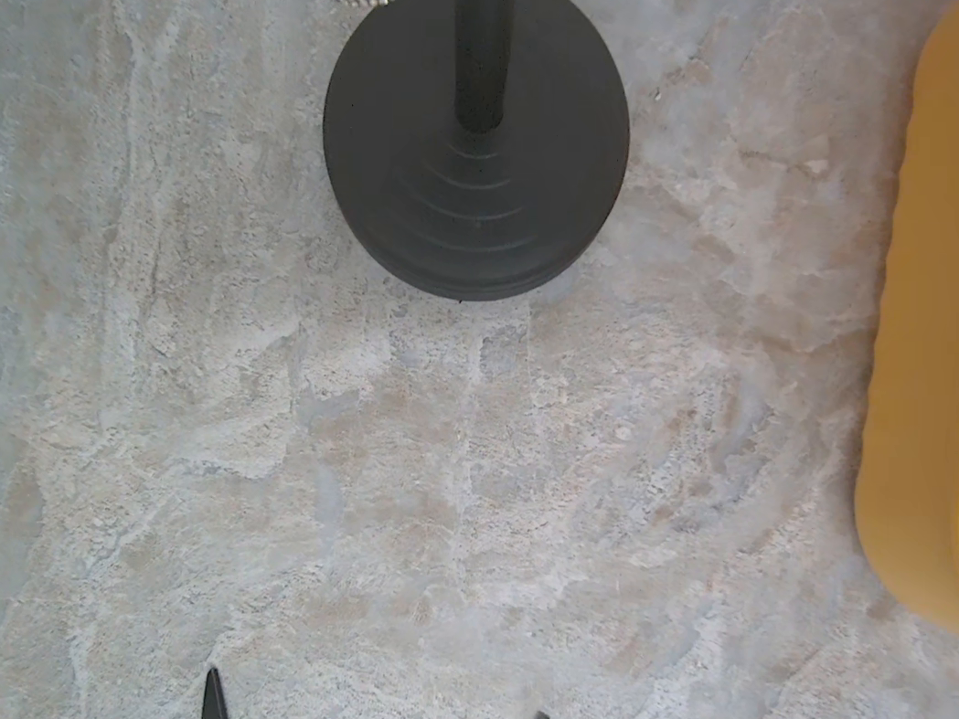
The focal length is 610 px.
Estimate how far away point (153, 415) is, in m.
0.22
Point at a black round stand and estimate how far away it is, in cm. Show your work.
Position in the image: (475, 127)
Opposite edges: (323, 130), (594, 28)
Apparent size = √((594 - 323)² + (130 - 28)²) = 290 px
Actual size ≈ 9.8 cm
Depth = focal length · actual size / apparent size = 610 · 9.8 / 290 = 20.6 cm
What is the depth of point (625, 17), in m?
0.23
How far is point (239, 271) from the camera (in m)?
0.22
